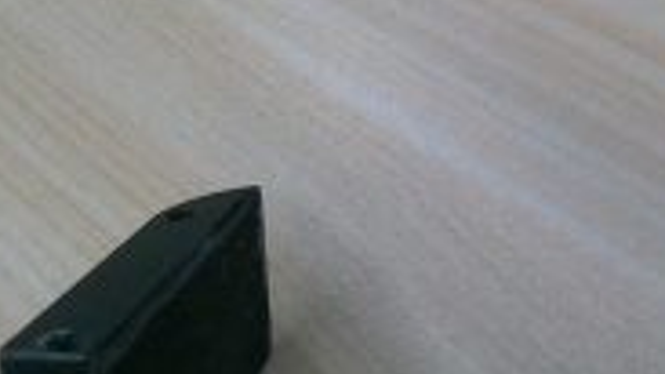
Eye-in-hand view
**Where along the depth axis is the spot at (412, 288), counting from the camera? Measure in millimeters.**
108 mm.

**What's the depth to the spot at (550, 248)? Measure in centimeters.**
10.7 cm.

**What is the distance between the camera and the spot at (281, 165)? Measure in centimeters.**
12.0 cm.

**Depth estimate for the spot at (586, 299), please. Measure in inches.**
4.0 in.

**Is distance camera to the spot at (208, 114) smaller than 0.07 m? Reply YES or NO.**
NO.

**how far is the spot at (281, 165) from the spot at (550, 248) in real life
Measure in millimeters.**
41 mm.

